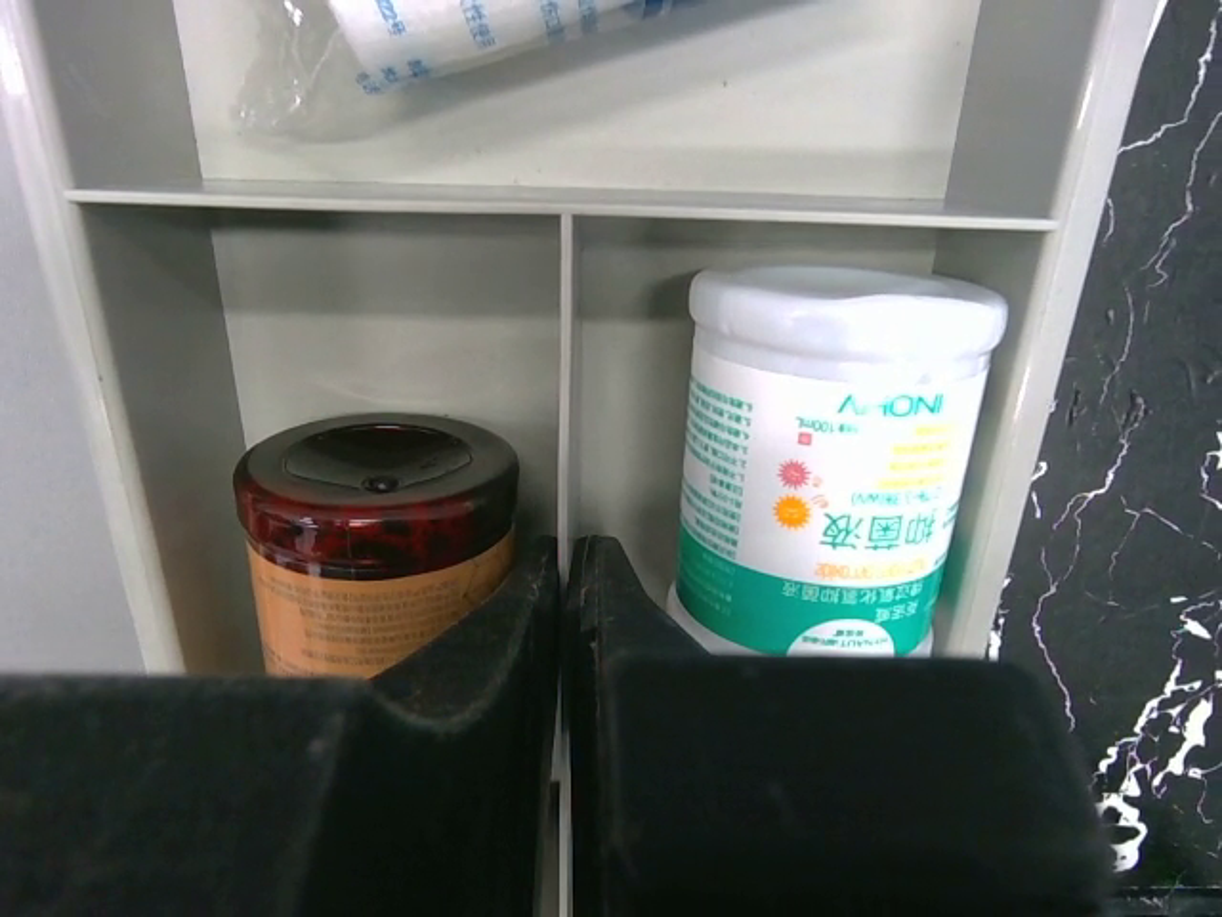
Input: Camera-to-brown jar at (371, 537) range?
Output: roughly 109 mm
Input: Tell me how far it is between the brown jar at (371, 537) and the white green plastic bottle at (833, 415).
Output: roughly 68 mm
